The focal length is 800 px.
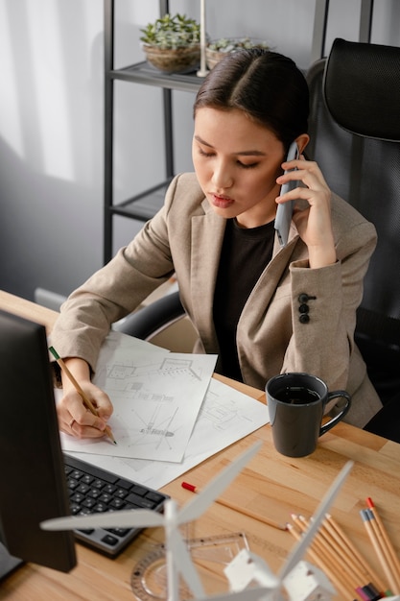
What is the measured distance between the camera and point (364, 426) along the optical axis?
1.49 metres

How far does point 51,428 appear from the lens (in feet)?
2.42

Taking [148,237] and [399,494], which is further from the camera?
[148,237]

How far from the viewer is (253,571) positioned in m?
0.72

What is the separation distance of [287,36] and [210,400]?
1.36m

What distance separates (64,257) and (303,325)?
199 cm

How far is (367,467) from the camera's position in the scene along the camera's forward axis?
113 cm

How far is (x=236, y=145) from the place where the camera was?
4.37 feet

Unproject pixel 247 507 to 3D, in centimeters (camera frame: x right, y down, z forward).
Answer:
(6, 27, 104)

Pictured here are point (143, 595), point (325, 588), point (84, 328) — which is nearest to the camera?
point (325, 588)

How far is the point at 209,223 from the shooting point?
1579mm

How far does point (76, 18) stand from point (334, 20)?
37.0 inches

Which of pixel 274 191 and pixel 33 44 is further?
pixel 33 44

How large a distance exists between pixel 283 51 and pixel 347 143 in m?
0.85

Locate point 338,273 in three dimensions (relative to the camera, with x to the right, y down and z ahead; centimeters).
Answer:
(23, -5, 135)

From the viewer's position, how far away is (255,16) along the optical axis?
2297 mm

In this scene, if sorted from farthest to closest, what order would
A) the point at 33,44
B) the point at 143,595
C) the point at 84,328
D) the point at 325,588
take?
the point at 33,44, the point at 84,328, the point at 143,595, the point at 325,588

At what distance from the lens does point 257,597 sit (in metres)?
0.63

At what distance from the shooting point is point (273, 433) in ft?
3.78

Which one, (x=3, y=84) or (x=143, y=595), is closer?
(x=143, y=595)

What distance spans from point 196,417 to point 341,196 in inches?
23.4

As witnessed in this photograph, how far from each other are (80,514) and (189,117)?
1770 millimetres

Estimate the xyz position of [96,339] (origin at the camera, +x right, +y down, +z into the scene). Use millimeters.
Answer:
(-186, 70, 1436)
